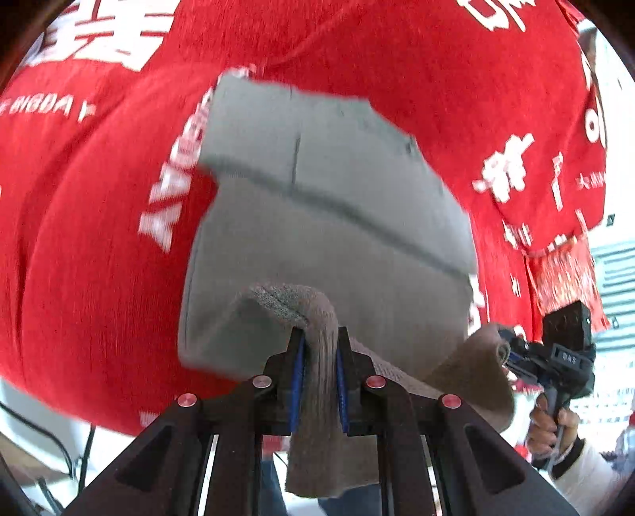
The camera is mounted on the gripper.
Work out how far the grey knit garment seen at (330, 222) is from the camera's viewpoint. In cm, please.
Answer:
Estimated at 27.1 cm.
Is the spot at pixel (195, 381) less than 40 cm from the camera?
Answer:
yes
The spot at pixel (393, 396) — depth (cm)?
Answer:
The depth is 7.2 cm.
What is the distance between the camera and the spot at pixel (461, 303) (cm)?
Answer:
Approximately 38.6 cm.
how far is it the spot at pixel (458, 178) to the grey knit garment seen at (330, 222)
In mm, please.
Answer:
~430 mm
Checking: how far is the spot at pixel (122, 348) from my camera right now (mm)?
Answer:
Approximately 157 mm.
